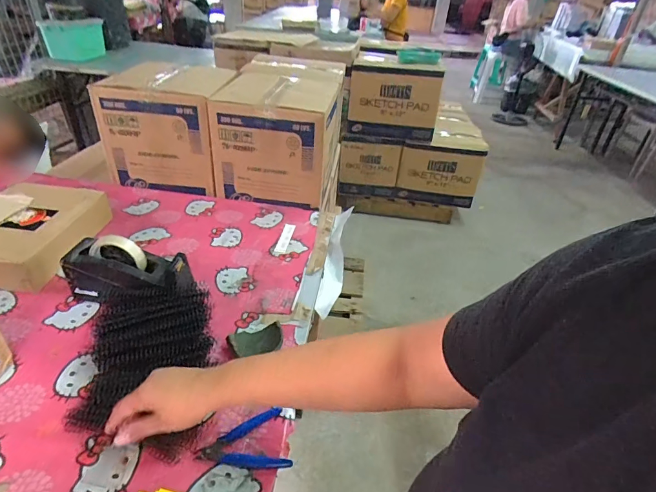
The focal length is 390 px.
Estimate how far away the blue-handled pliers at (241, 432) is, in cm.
53.3
